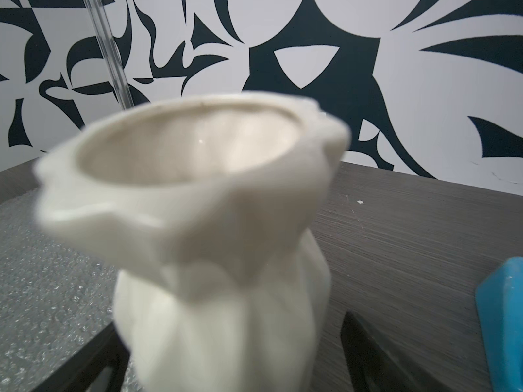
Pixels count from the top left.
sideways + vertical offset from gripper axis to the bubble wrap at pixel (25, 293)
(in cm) Aligning the claw with the bubble wrap at pixel (25, 293) in the gripper's frame takes 23.5 centimeters left and 10.2 centimeters down.
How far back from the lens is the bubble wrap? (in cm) Along the camera's viewing axis, the bubble wrap is 23.4 centimeters out.
